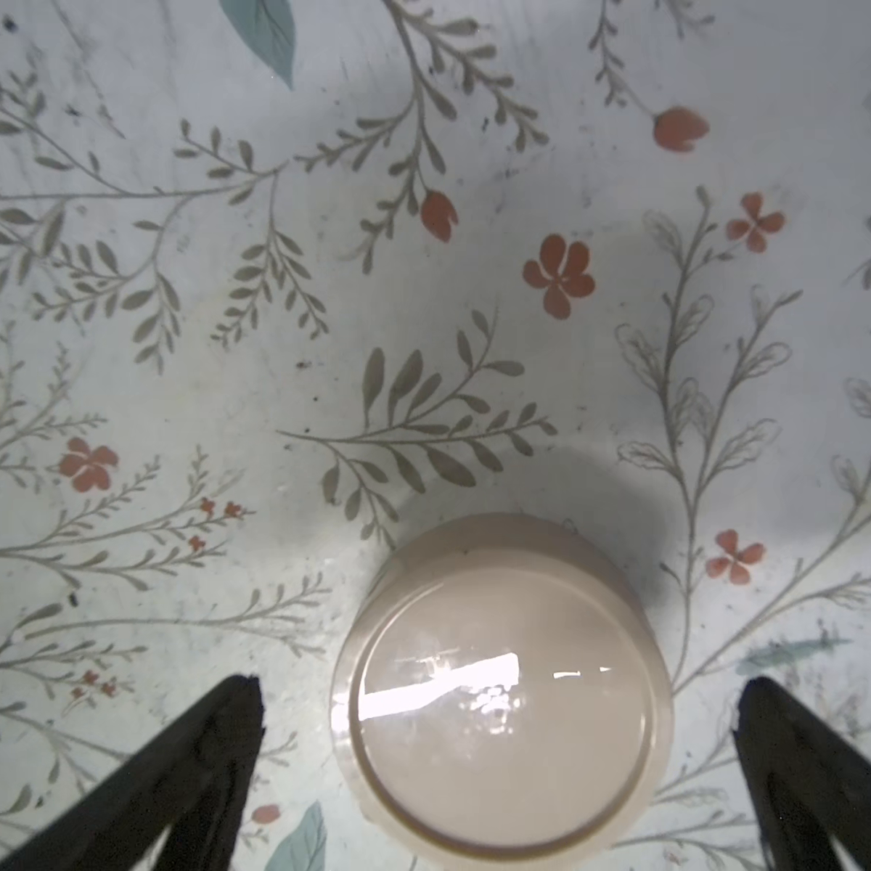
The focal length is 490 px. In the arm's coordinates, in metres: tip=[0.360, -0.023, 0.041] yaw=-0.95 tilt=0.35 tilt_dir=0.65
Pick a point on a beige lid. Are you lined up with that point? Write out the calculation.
Beige lid: at (499, 733)
Going straight down, the gripper lands at: (507, 662)
Gap right in the image ≈ -0.001 m
Gap up in the image ≈ -0.017 m
Image right, in the arm's axes = (cos(yaw), sin(yaw)) = (cos(-0.95), sin(-0.95)) = (0.582, -0.813)
Image up, in the arm's axes = (-sin(yaw), cos(yaw)) = (0.813, 0.582)
Move = gap right × image right + gap up × image up = -0.001 × (0.582, -0.813) + (-0.017) × (0.813, 0.582) = (-0.014, -0.009) m
Goal = tip + move = (0.360, -0.023) + (-0.014, -0.009) = (0.346, -0.032) m
Length of the move = √((-0.014)² + (-0.009)²) = 0.017 m
Lined up (within 0.02 m)? 0.017 < 0.02, so yes
